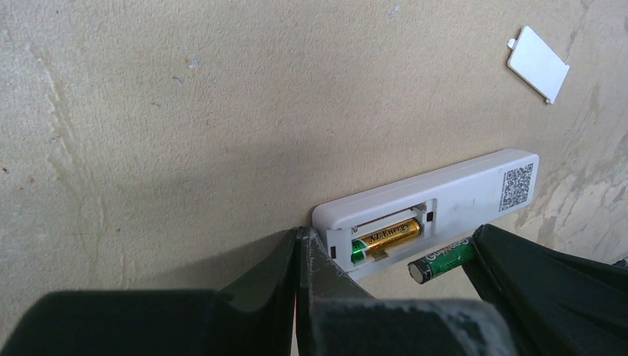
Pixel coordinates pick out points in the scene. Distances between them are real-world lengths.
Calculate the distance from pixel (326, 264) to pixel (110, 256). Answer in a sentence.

Pixel (326, 264) and pixel (110, 256) sit about 8.2 centimeters from each other.

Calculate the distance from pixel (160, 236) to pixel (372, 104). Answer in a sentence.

Pixel (160, 236) and pixel (372, 104) sit about 10.9 centimeters from each other.

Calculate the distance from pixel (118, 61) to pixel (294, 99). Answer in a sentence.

Pixel (118, 61) and pixel (294, 99) sit about 6.3 centimeters from each other.

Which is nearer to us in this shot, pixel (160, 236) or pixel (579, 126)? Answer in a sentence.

From the camera's viewpoint, the closer of pixel (160, 236) and pixel (579, 126) is pixel (160, 236).

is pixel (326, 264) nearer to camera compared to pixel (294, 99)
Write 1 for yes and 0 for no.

1

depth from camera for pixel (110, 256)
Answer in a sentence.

The z-distance from the camera to pixel (110, 256) is 11.7 centimeters.

